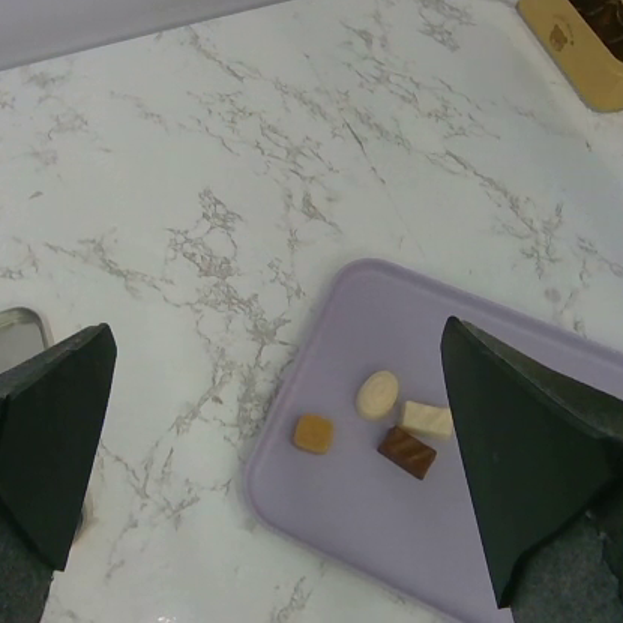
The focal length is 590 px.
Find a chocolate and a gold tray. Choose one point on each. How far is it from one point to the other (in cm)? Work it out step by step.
Chocolate: at (379, 392), depth ≈ 42.3 cm
Gold tray: at (604, 83), depth ≈ 55.2 cm
Difference across the image ≈ 35.3 cm
Depth difference = 55.2 - 42.3 = 12.9 cm
Distance = √(difference across the image² + depth difference²) = √(35.3² + 12.9²) = 37.6 cm
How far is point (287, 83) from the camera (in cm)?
59.2
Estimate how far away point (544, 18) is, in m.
0.61
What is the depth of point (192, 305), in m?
0.47
